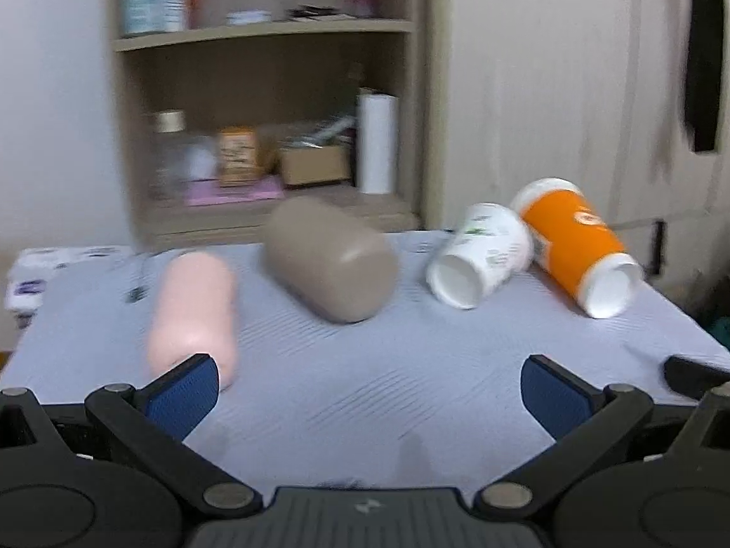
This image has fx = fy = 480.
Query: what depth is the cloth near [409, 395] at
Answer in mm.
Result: Maybe 303 millimetres.
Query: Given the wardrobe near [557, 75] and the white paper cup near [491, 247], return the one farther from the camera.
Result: The farther one is the wardrobe.
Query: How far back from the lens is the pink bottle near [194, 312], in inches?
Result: Approximately 11.2 inches.
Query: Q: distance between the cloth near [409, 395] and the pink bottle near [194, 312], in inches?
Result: Estimated: 5.9 inches.
